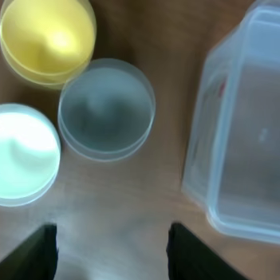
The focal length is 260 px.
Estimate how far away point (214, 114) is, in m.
0.238
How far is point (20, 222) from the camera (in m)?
0.294
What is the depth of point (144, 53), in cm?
29.2
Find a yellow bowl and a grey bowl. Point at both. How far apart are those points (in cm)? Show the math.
Yellow bowl: pixel (47, 40), depth ≈ 25.2 cm
Grey bowl: pixel (106, 108), depth ≈ 28.8 cm
Offset in the image plane ≈ 8.5 cm
Depth offset = 28.8 − 25.2 = 3.6 cm
Total distance = √(offset in the image plane² + depth offset²) = √(8.5² + 3.6²) = 9.2 cm
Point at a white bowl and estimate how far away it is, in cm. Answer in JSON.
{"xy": [11, 154], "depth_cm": 27.1}
